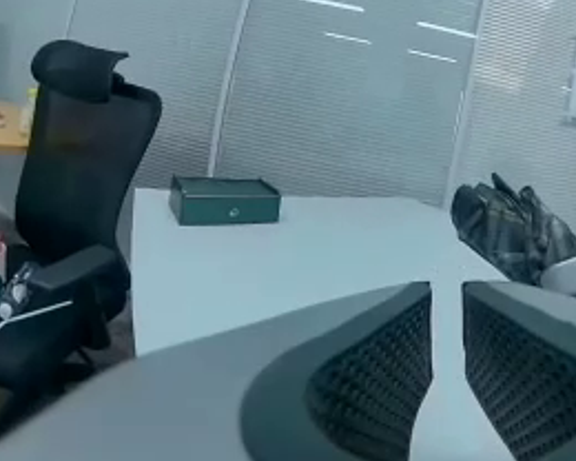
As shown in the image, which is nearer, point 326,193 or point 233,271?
point 233,271

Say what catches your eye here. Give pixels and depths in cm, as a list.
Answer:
- umbrella (512,216): 20.2 cm

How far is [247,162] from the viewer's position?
5.142 feet

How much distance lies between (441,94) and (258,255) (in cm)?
106.2

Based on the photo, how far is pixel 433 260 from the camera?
74.5cm

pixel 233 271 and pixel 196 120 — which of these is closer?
pixel 233 271

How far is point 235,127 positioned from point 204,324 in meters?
1.19

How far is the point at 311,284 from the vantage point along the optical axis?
62.2cm

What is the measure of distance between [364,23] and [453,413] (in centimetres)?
140.9

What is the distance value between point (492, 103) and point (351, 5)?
2.564 feet

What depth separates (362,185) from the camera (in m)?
1.46

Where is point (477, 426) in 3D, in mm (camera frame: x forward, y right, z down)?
(328, 180, 231)

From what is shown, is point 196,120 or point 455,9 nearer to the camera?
point 455,9

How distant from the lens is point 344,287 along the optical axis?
0.62 meters

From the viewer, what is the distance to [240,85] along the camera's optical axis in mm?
1471

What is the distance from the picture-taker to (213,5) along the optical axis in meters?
1.40

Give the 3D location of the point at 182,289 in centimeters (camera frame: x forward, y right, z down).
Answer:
(56.4, -16.0, 9.1)

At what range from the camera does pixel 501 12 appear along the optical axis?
1.03 m
